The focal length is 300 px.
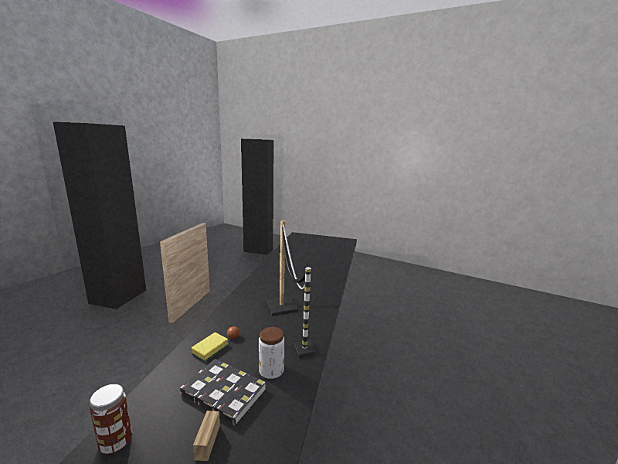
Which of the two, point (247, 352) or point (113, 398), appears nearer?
point (113, 398)

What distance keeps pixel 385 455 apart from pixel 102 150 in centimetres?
243.5

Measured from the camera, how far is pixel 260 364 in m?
0.90

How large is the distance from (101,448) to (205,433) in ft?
0.74

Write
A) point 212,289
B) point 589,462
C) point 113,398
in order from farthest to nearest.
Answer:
point 212,289 > point 589,462 > point 113,398

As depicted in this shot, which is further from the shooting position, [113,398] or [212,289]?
[212,289]

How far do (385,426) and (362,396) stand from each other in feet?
0.64

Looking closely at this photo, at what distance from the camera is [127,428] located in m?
0.69

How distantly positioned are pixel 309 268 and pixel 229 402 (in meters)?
0.42

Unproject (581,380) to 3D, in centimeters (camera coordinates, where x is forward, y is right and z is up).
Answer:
(180.1, 163.1, -88.6)

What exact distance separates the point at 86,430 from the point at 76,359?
0.57 m

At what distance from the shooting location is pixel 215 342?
3.324ft

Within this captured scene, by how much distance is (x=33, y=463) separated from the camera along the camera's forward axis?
122.6 cm

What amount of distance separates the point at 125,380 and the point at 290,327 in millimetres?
1150

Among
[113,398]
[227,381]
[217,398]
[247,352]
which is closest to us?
[113,398]

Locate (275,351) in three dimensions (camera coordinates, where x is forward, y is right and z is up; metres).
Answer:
(0.874, -0.098, -0.347)

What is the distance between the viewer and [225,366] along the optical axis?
91.2 centimetres

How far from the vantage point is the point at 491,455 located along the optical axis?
133.6 cm

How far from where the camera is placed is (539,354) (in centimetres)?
201.0

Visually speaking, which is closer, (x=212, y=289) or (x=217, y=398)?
(x=217, y=398)

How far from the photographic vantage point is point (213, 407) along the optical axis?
77.7cm

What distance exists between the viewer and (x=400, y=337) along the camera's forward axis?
6.967 feet

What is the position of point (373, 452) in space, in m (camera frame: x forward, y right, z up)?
(1.327, 0.285, -0.973)
